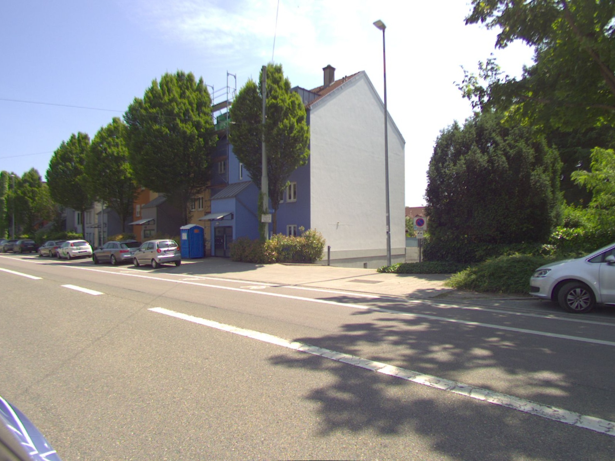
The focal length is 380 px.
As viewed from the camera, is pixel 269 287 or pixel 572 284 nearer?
pixel 572 284

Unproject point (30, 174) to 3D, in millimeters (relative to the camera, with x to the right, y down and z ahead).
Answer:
(-39853, -7784, 56800)

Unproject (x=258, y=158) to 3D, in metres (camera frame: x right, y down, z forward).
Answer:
(-2.74, -3.91, 21.52)

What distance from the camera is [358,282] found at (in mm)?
13298

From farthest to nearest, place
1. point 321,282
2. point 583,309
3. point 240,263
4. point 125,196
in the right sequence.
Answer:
point 125,196 > point 240,263 > point 321,282 > point 583,309

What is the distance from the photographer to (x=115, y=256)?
24.1m

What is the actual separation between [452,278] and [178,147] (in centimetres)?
2028

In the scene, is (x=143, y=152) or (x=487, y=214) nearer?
(x=487, y=214)

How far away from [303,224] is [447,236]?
10265 mm

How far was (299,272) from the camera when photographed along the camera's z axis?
1709 cm

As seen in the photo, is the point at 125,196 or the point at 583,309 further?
the point at 125,196

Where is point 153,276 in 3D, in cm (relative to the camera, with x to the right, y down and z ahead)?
(-679, 195, 1719)

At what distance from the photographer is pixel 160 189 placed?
90.3 feet

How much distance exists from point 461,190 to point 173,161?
754 inches

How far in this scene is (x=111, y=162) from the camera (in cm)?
3480

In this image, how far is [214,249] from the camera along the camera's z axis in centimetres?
2665

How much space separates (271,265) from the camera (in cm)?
2067

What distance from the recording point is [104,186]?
34.9 meters

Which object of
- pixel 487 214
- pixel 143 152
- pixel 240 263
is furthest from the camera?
pixel 143 152

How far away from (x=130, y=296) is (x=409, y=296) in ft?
23.3

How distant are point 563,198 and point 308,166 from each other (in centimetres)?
1371

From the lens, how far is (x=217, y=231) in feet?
87.9

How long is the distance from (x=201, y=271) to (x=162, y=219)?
1578cm
